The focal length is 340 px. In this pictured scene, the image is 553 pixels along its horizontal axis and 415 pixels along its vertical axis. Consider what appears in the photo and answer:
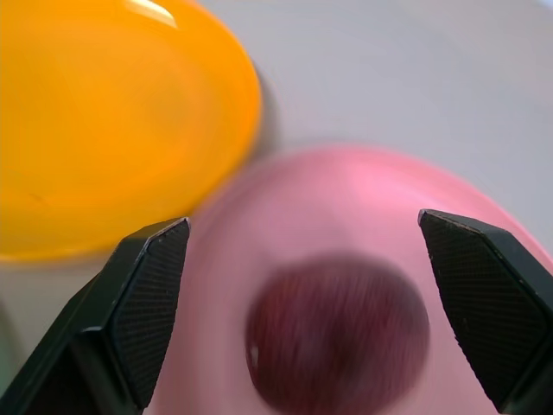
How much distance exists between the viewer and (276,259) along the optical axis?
0.15 m

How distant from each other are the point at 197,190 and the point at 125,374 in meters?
0.10

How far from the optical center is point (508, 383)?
6.5 cm

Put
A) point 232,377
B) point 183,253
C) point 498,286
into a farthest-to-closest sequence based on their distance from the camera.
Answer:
point 232,377 → point 183,253 → point 498,286

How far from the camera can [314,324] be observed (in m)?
0.13

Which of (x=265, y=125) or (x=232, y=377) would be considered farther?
(x=265, y=125)

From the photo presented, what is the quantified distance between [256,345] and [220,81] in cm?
15.4

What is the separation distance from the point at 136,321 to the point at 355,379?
0.271 ft

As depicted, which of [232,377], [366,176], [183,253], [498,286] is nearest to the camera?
[498,286]

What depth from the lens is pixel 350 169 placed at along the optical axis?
18.4cm

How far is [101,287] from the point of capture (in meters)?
0.06

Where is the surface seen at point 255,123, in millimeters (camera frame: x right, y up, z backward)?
(-9, 45, -184)

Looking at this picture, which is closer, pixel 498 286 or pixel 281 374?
pixel 498 286

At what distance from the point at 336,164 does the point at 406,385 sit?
10.7cm

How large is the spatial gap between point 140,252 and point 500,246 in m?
0.07

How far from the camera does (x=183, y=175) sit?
6.62 inches

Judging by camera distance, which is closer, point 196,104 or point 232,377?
point 232,377

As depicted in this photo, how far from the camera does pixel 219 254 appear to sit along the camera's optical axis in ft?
0.47

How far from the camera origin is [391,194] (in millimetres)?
192

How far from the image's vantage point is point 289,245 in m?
0.16

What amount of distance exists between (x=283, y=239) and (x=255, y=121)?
0.224ft

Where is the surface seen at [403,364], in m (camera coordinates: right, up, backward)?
(0.045, -0.055, -0.117)

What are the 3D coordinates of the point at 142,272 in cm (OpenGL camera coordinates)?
(-2.6, -1.3, -6.8)
